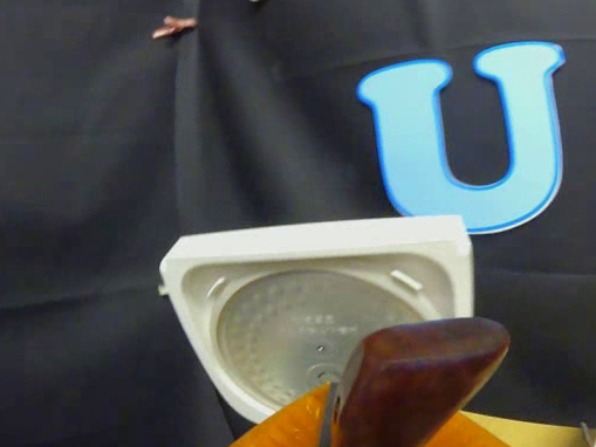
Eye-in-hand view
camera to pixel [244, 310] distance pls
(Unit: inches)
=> approximately 11.6 in
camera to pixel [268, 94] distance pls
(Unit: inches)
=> approximately 28.1 in
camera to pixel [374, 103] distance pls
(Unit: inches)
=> approximately 22.4 in
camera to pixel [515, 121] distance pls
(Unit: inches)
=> approximately 16.9 in
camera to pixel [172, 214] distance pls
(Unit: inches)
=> approximately 36.6 in
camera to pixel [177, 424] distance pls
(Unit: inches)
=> approximately 35.2 in
